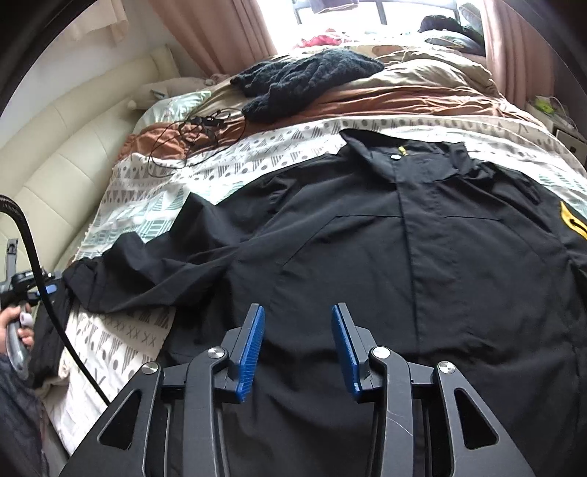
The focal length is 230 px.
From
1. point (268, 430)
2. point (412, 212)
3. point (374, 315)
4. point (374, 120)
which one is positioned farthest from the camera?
point (374, 120)

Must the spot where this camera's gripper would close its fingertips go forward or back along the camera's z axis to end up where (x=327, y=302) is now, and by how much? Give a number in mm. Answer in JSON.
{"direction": "forward", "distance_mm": 78}

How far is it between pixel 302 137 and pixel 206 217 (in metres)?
0.296

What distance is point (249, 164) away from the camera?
0.473 meters

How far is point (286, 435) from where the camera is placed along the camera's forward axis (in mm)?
132

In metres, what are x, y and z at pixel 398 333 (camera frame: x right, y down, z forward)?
(0.087, 0.070, 0.170)

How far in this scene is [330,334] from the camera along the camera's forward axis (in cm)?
18.7

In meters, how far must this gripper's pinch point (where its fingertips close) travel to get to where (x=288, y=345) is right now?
0.075

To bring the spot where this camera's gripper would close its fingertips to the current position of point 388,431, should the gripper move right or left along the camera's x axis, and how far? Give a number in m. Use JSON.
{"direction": "right", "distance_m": 0.022}

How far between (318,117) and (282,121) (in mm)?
105

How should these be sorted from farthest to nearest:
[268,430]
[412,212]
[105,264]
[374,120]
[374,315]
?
1. [374,120]
2. [105,264]
3. [412,212]
4. [374,315]
5. [268,430]

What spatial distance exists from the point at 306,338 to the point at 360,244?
0.116m

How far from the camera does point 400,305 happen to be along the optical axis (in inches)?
7.33

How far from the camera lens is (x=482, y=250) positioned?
18.9 cm

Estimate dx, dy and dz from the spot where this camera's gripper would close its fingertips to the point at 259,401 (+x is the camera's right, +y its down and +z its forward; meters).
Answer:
(-0.031, 0.088, 0.028)

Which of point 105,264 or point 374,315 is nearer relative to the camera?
point 374,315

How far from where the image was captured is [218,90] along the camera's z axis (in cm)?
78.5

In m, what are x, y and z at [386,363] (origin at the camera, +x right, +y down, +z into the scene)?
(0.031, 0.039, 0.067)

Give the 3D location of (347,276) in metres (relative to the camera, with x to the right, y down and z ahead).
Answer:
(0.052, 0.025, 0.220)

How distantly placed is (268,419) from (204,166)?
0.561m

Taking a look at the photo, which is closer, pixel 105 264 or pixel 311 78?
pixel 105 264

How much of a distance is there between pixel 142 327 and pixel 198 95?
92.7cm

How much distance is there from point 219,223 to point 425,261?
27.7 cm

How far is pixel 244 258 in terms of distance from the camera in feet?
0.828

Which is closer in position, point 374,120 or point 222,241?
point 222,241

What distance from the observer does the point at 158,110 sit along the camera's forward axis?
0.712 metres

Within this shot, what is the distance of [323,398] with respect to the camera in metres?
0.150
